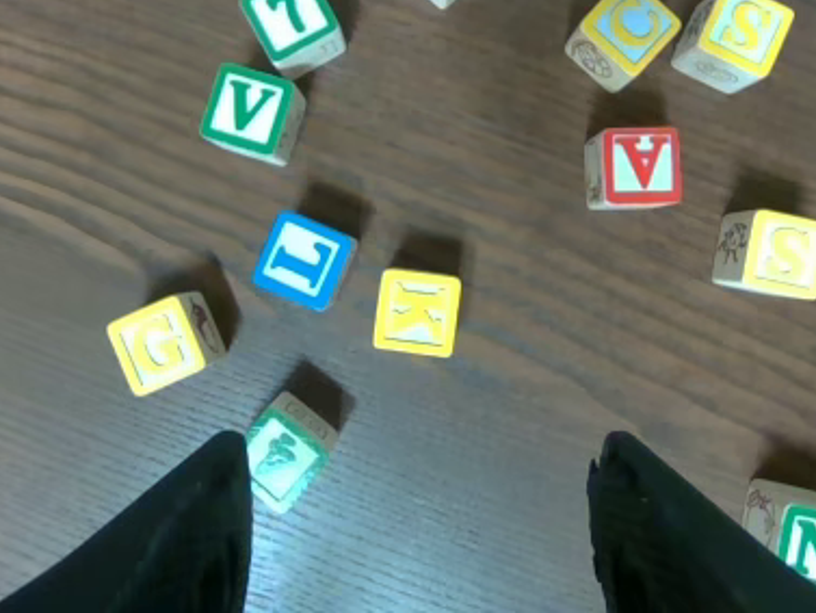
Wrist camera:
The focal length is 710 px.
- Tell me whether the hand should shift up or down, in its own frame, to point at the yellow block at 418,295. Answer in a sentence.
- To aim directly at the yellow block at 418,295, the end effector must shift, in its own frame, down.
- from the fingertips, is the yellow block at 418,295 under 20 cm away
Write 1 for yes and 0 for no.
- 1
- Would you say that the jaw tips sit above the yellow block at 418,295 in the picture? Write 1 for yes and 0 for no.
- 0.
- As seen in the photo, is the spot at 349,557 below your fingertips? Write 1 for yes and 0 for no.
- 1.
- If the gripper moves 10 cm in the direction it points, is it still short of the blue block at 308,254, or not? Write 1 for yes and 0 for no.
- 1
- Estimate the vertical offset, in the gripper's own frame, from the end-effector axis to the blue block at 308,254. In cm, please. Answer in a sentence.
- The TCP, moving up or down in the gripper frame to center on the blue block at 308,254, needs to go 5.5 cm down.
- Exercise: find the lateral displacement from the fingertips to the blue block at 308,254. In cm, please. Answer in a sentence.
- Compared with the fingertips, the blue block at 308,254 sits off to the side by 4.0 cm to the left.
